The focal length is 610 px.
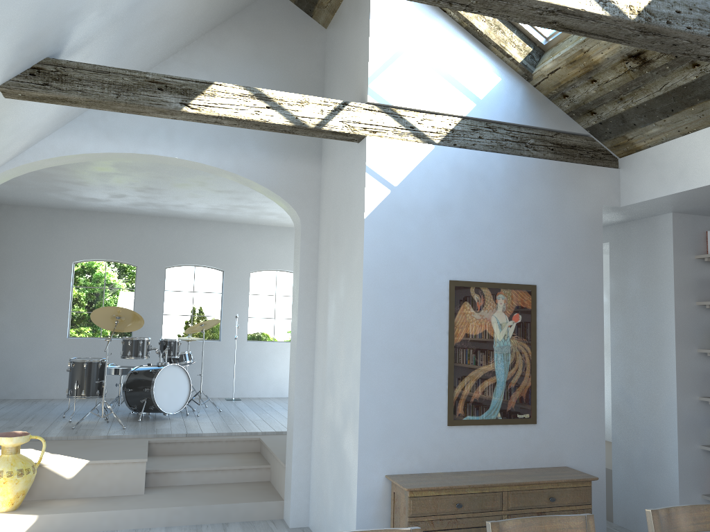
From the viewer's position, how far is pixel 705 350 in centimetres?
509

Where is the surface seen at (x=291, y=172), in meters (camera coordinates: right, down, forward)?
(-0.57, -0.84, 5.53)

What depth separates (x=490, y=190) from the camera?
184 inches

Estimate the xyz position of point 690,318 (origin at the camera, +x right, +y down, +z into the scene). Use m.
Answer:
(2.82, 0.44, 5.17)

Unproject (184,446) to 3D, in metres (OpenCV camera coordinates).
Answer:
(-1.82, 1.94, 6.59)

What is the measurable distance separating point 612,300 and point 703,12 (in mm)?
3437

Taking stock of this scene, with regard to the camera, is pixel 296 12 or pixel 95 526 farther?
pixel 296 12

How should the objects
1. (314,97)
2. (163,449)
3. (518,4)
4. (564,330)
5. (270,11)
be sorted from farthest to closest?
(163,449)
(270,11)
(564,330)
(314,97)
(518,4)

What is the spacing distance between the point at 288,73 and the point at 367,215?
6.56 feet

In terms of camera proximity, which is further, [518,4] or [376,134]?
[376,134]

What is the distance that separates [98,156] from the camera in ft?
16.9

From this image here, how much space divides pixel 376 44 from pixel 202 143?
177 cm

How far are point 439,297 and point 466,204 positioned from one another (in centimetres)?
74

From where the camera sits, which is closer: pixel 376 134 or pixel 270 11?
pixel 376 134

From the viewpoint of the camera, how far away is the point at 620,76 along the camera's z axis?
4.31 meters

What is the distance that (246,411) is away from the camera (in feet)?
28.2

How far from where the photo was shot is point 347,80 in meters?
4.96

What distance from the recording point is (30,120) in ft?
14.6

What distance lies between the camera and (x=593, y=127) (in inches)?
194

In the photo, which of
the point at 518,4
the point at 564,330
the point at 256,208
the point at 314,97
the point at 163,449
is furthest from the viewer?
the point at 256,208

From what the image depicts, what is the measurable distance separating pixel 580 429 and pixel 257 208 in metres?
5.82

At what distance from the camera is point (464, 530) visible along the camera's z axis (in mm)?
4005

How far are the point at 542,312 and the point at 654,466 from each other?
1.82 meters
